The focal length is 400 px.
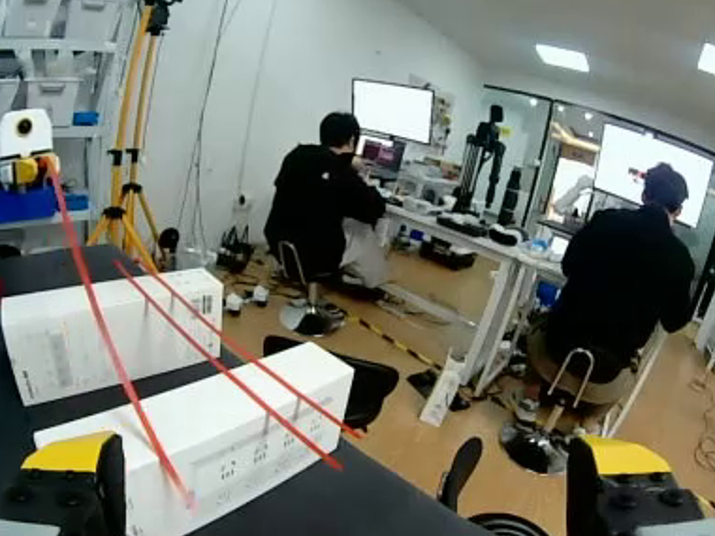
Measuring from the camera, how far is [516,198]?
4.81m

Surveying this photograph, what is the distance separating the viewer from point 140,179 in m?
2.30

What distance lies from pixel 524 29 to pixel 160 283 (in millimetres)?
4303

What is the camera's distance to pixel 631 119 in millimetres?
4312

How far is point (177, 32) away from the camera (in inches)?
81.50

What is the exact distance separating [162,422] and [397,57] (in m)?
4.34

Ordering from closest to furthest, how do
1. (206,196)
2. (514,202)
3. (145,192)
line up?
(145,192), (206,196), (514,202)

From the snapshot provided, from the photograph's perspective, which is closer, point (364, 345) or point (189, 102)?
point (364, 345)

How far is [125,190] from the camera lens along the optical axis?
1.88 m

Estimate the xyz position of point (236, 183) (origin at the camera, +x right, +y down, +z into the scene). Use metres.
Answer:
(-0.941, -0.661, 2.941)

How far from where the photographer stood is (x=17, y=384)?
296 millimetres

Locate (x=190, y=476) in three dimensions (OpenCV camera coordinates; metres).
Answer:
(-0.119, 0.151, 0.240)

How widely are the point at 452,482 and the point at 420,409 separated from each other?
1.20 meters

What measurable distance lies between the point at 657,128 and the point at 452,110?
9.938 feet

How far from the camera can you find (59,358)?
1.085ft

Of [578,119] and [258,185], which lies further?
[578,119]

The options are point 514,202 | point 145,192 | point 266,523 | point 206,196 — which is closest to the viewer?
point 266,523

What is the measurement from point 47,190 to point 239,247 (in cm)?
168.1

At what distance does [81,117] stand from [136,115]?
66.4 centimetres

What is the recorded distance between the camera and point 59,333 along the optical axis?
325 millimetres

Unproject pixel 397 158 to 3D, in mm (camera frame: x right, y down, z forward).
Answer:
(264, -707, 2500)

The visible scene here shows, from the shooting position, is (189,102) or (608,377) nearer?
(608,377)

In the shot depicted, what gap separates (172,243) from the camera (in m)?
2.03
